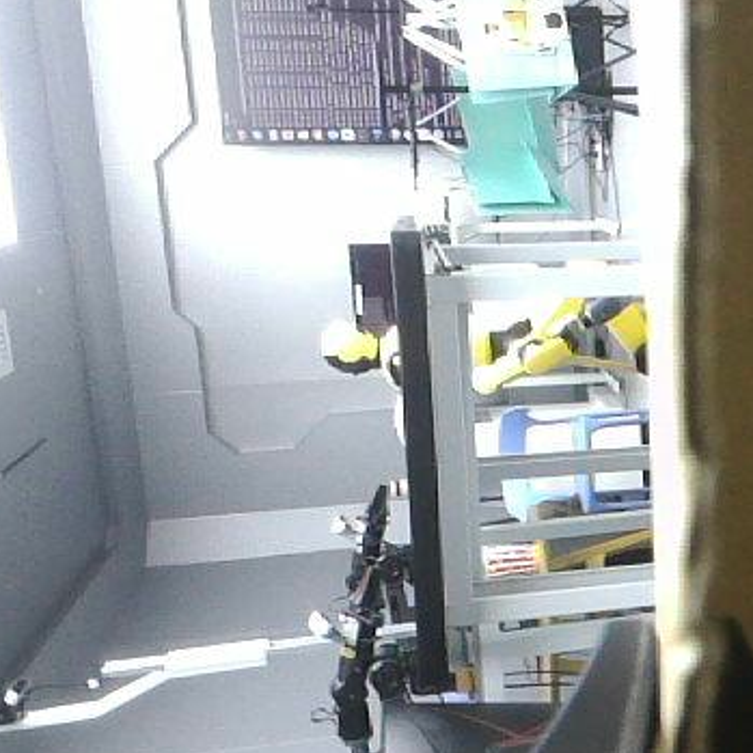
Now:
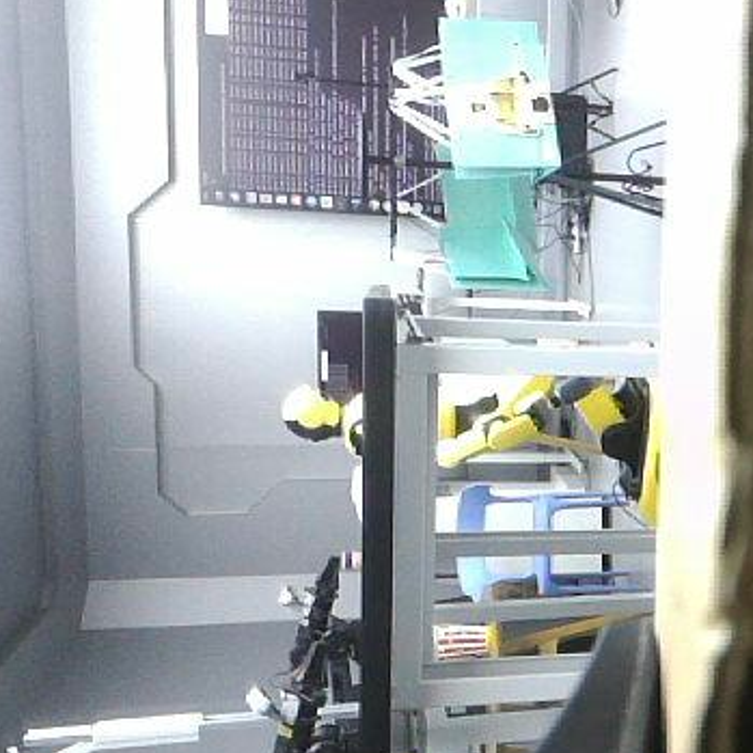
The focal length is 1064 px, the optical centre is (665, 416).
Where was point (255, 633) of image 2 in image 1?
[312, 562]
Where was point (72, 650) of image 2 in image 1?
[139, 586]
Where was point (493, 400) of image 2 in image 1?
[526, 324]
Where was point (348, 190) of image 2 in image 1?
[368, 121]
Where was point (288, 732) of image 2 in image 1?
[350, 653]
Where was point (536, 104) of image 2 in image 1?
[549, 20]
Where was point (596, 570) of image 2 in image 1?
[638, 486]
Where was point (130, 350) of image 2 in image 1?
[168, 294]
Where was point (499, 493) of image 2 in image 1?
[538, 415]
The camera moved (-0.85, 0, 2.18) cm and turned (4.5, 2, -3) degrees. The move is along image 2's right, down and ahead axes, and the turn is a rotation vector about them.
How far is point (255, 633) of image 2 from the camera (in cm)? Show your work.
Match in image 1: (312, 562)
Lens distortion: small
Without the rotation = (312, 562) rotated by (-4.5, -2, 3) degrees = (256, 630)
Disparity in y = 630 - 633 = -3 px, too small to triangulate
Estimated depth ~ 453.0 cm
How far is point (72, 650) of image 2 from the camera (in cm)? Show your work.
Match in image 1: (139, 586)
Lens distortion: too large to triangulate
Estimated depth ~ 430.8 cm
